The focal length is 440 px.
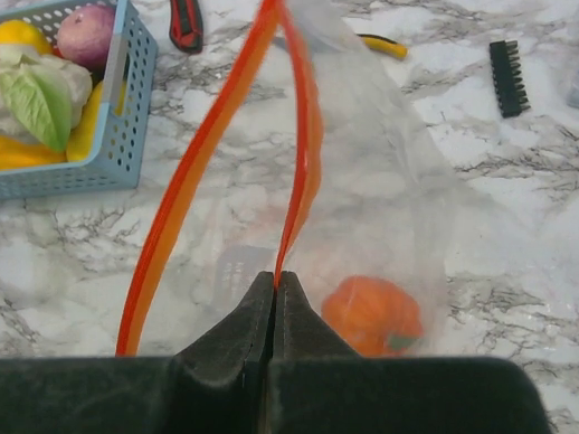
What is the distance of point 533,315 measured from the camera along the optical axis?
337 mm

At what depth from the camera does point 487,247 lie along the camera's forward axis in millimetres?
362

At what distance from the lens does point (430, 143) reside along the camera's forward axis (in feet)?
1.324

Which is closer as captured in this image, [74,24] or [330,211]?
[330,211]

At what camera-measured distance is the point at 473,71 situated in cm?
41.3

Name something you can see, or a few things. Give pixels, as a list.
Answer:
- zipper (200, 167)

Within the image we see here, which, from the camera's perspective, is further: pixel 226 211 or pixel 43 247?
pixel 43 247

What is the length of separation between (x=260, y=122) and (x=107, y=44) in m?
0.176

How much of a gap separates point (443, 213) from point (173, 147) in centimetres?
29.2

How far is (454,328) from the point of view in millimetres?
351

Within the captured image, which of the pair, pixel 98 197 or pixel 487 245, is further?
pixel 98 197

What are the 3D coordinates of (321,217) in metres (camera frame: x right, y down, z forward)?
(0.030, 0.001, 0.406)

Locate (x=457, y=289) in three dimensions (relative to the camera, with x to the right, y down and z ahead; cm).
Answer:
(13.9, 6.0, 35.9)

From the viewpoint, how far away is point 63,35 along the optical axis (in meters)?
0.459

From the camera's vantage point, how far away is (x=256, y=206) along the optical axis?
1.431 ft

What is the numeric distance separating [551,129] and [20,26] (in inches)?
21.75

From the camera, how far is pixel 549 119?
1.245 feet

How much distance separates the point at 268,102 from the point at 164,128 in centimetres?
12.4
